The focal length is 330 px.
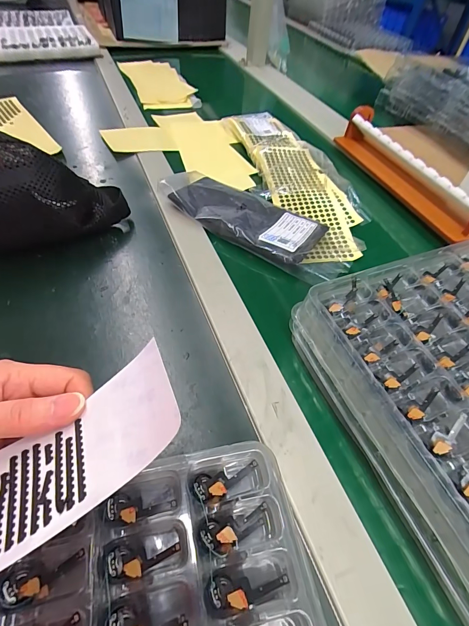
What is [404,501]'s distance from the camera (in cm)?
21.4

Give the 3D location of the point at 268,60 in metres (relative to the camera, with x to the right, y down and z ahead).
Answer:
(0.093, -0.686, 0.899)

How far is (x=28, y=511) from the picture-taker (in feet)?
0.509

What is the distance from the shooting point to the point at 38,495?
160mm

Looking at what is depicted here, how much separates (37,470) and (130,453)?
59 mm

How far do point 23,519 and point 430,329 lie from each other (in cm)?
28.8

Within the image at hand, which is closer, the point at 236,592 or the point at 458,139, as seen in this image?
the point at 236,592

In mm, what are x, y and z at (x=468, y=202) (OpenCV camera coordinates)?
(295, -139, 417)

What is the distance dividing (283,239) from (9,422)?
317 mm

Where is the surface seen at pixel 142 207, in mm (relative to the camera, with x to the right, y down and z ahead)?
(-118, -135, 427)

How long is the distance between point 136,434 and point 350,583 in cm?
16.4

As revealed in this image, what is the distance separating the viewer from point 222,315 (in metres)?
0.333

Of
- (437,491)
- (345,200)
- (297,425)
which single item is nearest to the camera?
(437,491)

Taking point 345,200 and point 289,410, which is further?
point 345,200

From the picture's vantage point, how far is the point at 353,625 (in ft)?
0.620

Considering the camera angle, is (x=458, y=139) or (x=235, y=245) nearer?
(x=235, y=245)

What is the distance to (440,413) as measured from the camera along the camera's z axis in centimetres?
21.8

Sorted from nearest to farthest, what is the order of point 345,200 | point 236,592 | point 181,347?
point 236,592 < point 181,347 < point 345,200

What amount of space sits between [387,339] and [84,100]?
37.84 inches

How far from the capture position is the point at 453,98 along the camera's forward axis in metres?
0.623

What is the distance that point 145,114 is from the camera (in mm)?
640

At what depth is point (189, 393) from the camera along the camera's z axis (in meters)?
0.272

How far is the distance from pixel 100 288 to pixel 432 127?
692mm
